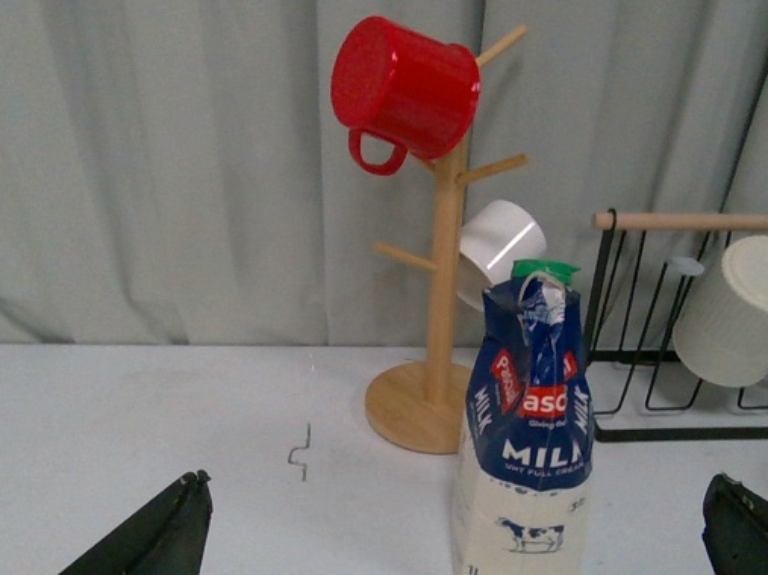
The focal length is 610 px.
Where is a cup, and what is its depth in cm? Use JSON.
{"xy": [406, 88], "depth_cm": 34.6}
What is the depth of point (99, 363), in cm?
59.7
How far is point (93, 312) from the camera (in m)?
0.592
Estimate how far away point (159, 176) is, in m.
0.497
